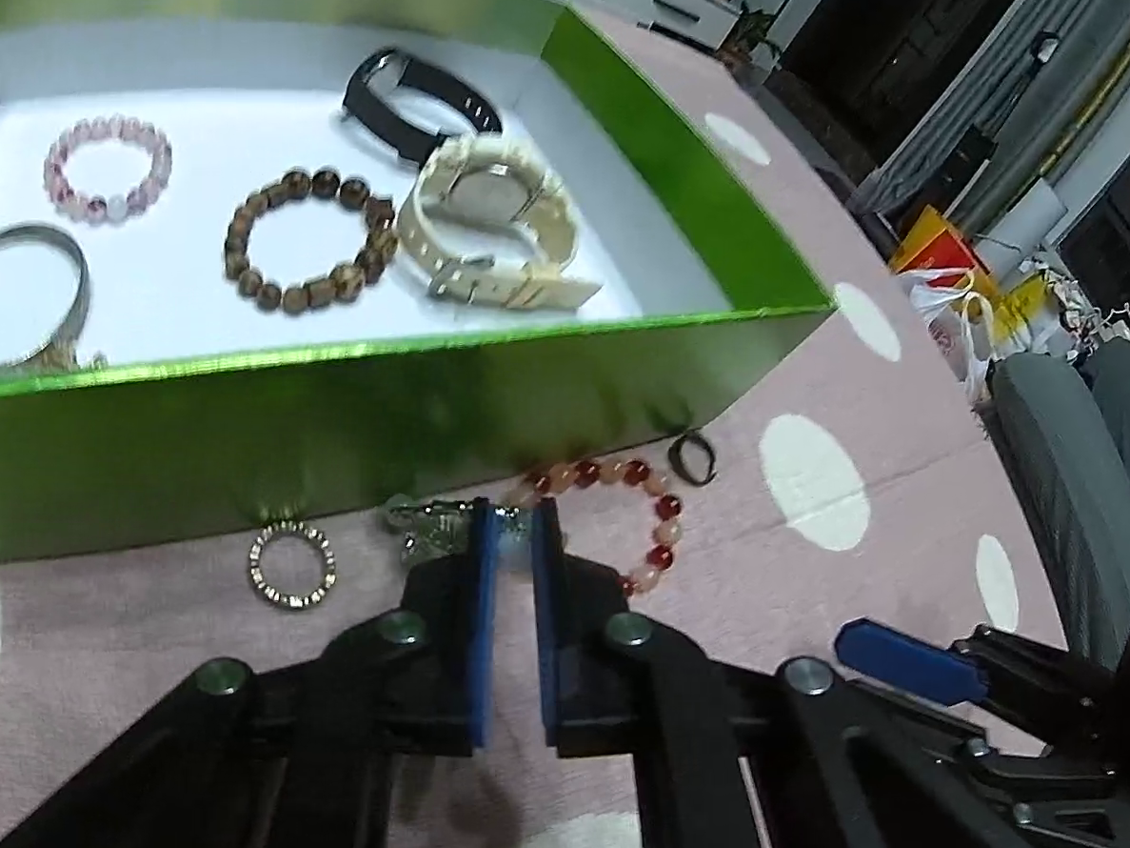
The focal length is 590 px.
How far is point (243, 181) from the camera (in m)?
0.195
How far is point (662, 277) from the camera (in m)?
0.228
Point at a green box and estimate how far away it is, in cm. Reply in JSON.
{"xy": [110, 459], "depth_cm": 8.1}
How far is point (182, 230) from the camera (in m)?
0.171
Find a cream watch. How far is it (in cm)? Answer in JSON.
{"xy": [497, 184], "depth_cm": 20.8}
